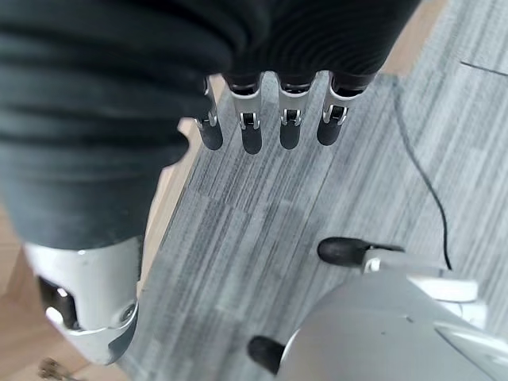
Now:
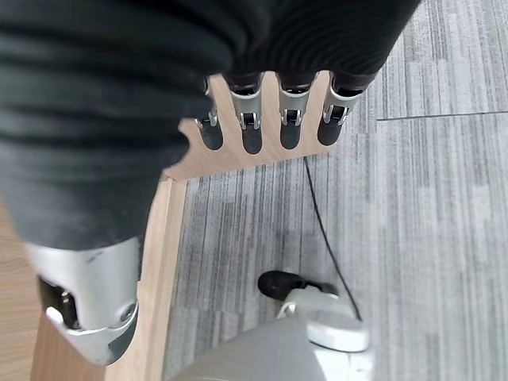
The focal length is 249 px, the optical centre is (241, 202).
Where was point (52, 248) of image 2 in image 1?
on the gripper
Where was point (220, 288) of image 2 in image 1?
[234, 185]
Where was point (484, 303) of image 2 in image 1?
[482, 272]
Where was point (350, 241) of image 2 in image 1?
[379, 178]
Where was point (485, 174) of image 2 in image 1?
out of view
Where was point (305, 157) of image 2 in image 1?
hidden
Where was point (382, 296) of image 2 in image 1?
[388, 236]
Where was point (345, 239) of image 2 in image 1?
[375, 175]
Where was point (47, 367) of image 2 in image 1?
hidden
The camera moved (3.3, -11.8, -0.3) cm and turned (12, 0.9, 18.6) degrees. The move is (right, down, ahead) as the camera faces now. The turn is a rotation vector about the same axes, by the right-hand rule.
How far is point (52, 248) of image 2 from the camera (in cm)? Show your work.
Same point in image 1: it moves with the camera, so can't triangulate
Depth by eye ≈ 6.1 cm
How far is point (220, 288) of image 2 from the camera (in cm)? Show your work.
Same point in image 1: (234, 185)
Lens distortion: small
With the camera's turn undone = (234, 185) rotated by (-12, -0.9, -18.6) degrees = (233, 240)
Parallax in y = 240 − 288 = -48 px
Pixels from centre = 240 − 202 = 38 px
Depth = (focal length × move down − pixels from centre × move ahead) ÷ parallax = (249 × (-11.8) − 38 × (-0.3)) ÷ (-48) = (-2938.2 − (-11.4)) ÷ (-48) = -2926.8 ÷ (-48) = 61.0 cm
